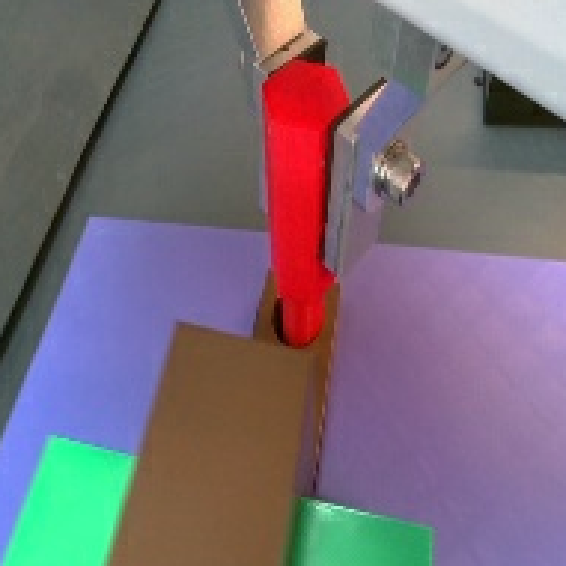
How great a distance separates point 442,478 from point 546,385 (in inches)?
1.82

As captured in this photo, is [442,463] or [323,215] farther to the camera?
[442,463]

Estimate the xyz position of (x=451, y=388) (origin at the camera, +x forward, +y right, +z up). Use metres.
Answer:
(0.168, 0.061, -0.029)

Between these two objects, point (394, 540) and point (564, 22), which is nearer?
point (564, 22)

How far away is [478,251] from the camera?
25.5cm

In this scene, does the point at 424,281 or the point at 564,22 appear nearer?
the point at 564,22

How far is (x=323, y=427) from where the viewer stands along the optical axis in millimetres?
165

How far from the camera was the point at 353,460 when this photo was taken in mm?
163

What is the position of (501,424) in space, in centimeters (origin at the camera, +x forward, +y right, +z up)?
(16.0, 7.6, -3.7)

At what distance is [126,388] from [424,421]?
0.118 m

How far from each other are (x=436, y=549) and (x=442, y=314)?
0.220 ft

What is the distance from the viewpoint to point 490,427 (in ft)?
0.524

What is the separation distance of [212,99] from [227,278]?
0.177m

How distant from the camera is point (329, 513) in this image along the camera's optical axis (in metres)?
0.104

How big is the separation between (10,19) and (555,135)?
1.186 feet

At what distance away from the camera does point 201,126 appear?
339 mm

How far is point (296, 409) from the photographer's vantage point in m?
0.097

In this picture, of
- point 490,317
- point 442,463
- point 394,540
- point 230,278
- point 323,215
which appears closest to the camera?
point 394,540

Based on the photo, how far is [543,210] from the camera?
0.259 m

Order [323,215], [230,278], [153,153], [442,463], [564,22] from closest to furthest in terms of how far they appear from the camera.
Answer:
[564,22] → [323,215] → [442,463] → [230,278] → [153,153]

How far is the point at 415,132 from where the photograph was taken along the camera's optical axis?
0.988 ft

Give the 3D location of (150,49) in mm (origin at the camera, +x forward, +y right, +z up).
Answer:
(394, -110, 146)
